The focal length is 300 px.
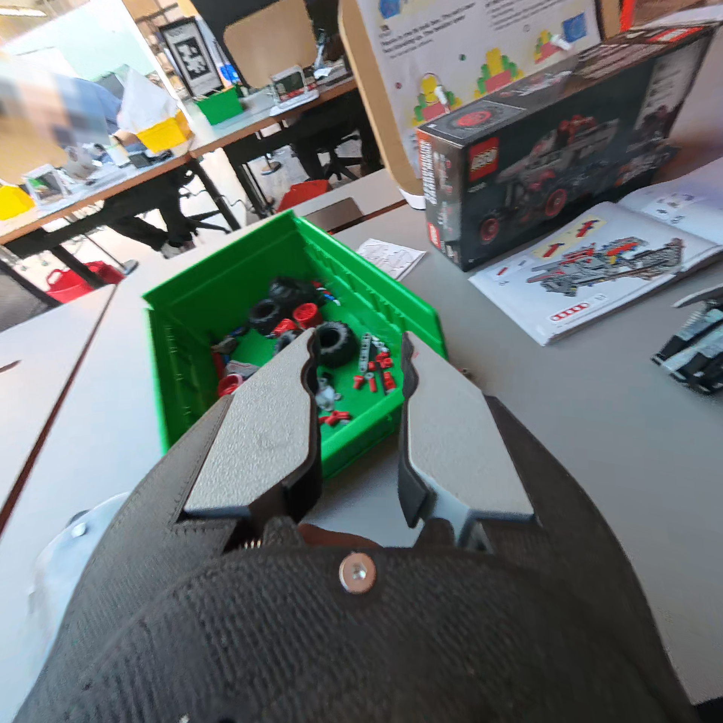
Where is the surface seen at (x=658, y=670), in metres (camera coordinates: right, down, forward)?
(0.042, 0.044, 0.043)

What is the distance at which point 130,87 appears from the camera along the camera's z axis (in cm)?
138.5

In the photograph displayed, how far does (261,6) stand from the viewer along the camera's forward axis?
3.721ft

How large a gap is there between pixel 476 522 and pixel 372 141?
2493 millimetres

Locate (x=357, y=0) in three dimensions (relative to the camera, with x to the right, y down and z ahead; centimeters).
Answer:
(-0.5, -39.7, 33.4)

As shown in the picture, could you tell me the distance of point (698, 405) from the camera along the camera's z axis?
0.741ft

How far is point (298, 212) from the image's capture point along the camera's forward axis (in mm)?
621

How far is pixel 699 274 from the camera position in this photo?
0.953 feet

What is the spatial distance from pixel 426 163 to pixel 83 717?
0.421m

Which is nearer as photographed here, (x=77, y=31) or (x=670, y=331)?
(x=670, y=331)

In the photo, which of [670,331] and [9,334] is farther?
[9,334]

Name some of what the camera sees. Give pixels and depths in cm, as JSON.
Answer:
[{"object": "upright poster board", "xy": [450, 47], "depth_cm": 36.2}, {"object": "red bucket", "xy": [66, 283], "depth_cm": 229.1}, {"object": "desk", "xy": [117, 183], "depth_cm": 139.9}, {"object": "green bin", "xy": [414, 309], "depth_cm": 23.6}, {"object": "yellow box", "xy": [162, 131], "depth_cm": 148.5}]

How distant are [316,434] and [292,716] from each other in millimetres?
49

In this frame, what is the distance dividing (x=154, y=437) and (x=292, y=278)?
0.854 feet

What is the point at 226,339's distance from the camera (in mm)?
412

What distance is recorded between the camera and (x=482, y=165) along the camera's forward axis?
29.2 centimetres

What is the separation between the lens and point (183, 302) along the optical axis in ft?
1.251

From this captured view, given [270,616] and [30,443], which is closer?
[270,616]
